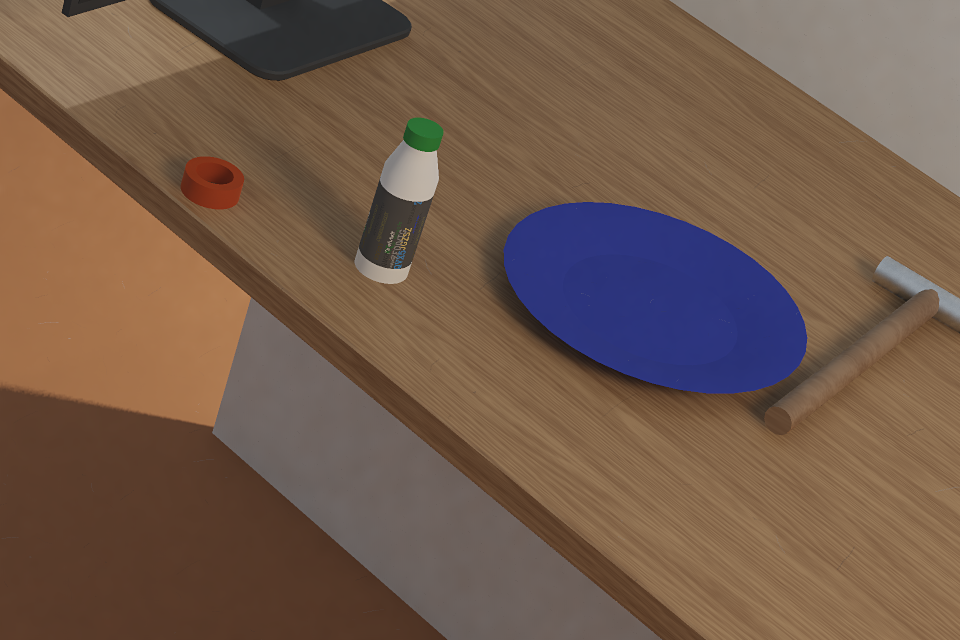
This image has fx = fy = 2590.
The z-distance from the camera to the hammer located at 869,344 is 7 feet.
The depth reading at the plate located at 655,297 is 7 feet.
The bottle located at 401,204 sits 7 feet from the camera.
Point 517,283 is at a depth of 7 feet.
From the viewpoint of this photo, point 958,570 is 7 feet away.
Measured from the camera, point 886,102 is 8 feet away.
